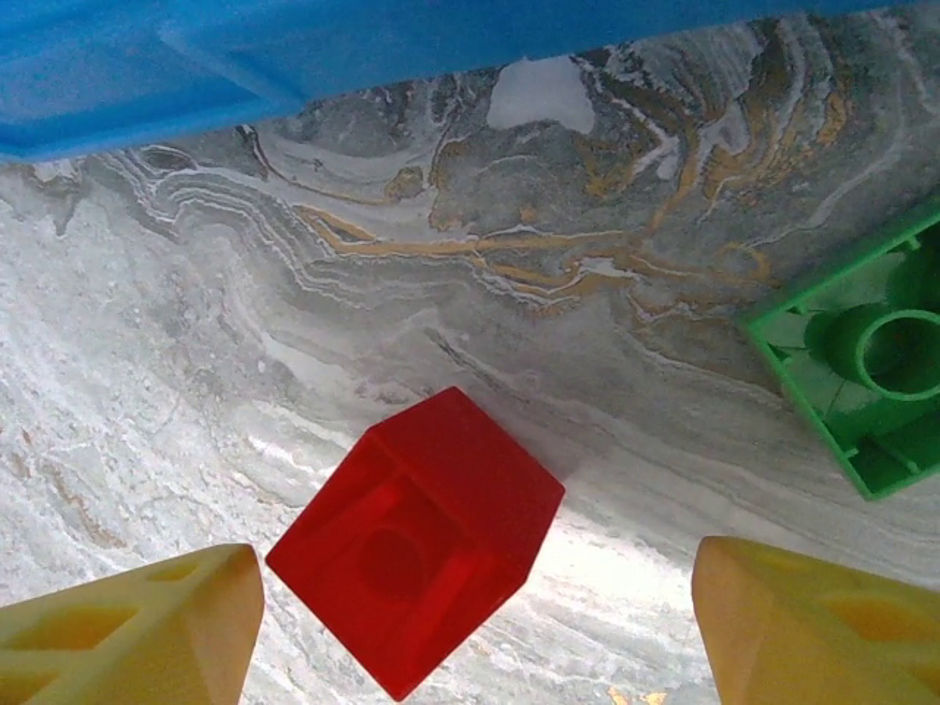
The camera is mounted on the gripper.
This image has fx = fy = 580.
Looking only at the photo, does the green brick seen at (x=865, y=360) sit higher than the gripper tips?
Yes.
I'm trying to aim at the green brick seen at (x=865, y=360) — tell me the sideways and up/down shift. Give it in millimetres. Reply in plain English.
The gripper is lined up with the green brick seen at (x=865, y=360) once it moves 61 millimeters to the right and 33 millimeters up.
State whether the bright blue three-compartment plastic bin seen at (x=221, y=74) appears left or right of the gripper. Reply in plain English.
Horizontally, the bright blue three-compartment plastic bin is offset from the gripper to the left.
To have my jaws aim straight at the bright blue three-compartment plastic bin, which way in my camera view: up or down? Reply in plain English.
Seen from the hand camera, aiming at the bright blue three-compartment plastic bin calls for a shift up.
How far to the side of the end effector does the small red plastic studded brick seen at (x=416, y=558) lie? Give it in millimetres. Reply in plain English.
The lateral offset of the small red plastic studded brick seen at (x=416, y=558) from the gripper fingertips is 10 millimeters to the left.
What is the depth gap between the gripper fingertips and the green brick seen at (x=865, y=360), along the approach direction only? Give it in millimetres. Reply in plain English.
Along the tool axis, the green brick seen at (x=865, y=360) sits beyond the tool tip by 11 millimeters.
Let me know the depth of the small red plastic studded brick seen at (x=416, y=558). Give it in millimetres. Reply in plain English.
Measured from the camera, the small red plastic studded brick seen at (x=416, y=558) is 88 millimeters away.
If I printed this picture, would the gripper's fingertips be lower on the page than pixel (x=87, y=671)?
No.
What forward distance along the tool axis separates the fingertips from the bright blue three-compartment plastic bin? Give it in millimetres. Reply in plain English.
Looking down the gripper's axis, the fingertips are behind the bright blue three-compartment plastic bin by 26 millimeters.
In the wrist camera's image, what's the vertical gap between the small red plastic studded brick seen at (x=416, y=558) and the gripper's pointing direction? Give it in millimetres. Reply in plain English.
In the wrist camera image, the vertical offset of the small red plastic studded brick seen at (x=416, y=558) from the gripper's pointing line is 6 millimeters up.
